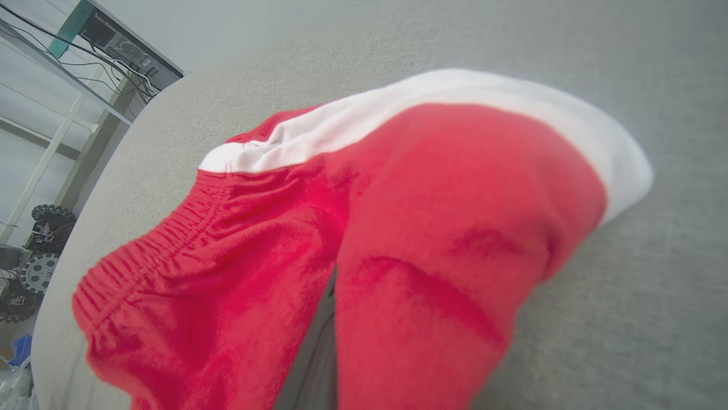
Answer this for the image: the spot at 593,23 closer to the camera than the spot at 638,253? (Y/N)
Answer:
N
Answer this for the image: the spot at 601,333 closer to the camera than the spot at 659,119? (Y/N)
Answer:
Y
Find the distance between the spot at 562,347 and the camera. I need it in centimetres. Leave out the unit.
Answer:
8.3
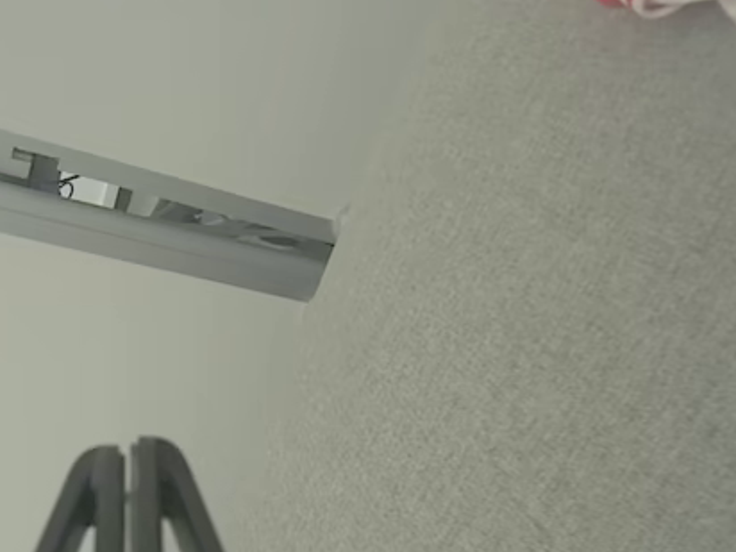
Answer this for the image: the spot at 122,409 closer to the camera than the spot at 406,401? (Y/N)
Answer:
N
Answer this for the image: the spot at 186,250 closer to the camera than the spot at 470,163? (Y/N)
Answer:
N
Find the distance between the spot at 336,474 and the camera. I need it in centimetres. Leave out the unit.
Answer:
33.7
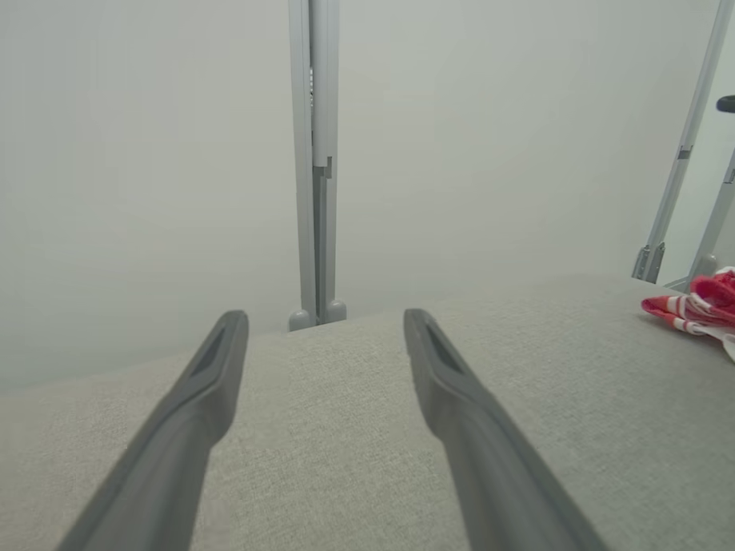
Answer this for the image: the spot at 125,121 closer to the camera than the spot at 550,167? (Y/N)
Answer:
Y
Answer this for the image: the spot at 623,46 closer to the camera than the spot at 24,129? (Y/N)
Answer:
N
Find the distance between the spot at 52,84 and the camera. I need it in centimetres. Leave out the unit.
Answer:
39.2
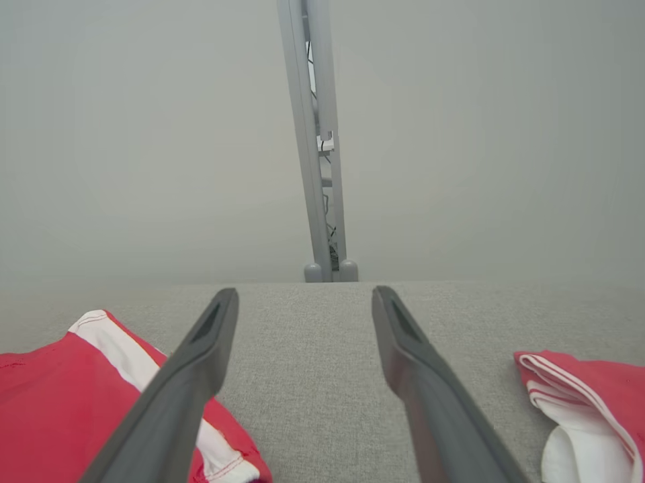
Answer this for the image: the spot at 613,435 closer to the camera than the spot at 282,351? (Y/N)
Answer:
Y
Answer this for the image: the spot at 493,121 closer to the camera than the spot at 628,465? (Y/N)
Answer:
N
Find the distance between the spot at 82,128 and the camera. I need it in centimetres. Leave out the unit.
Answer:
59.7
